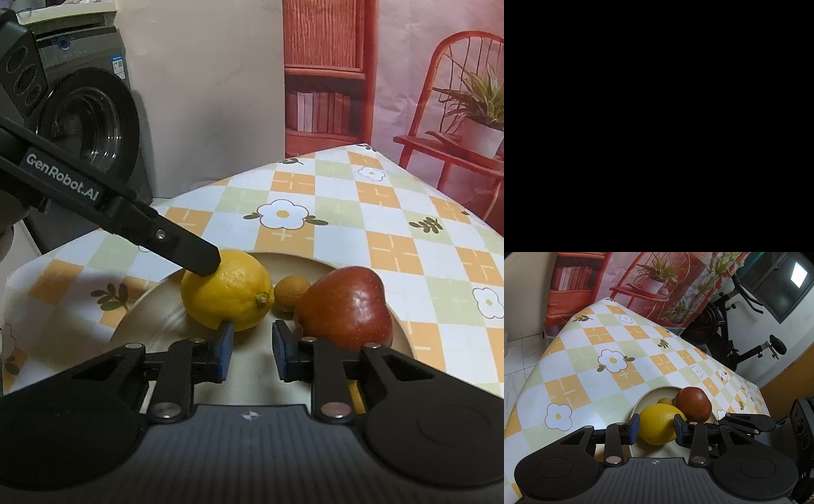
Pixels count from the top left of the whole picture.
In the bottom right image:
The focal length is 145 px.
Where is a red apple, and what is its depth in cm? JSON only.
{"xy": [693, 405], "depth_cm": 21.7}
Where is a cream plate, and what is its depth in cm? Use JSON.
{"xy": [659, 389], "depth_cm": 23.7}
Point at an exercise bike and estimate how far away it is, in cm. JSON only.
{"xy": [726, 329], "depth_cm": 120.3}
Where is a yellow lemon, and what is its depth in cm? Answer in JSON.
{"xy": [659, 424], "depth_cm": 15.9}
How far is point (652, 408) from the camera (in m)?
0.173
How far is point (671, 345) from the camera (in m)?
0.401
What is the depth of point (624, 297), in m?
0.642
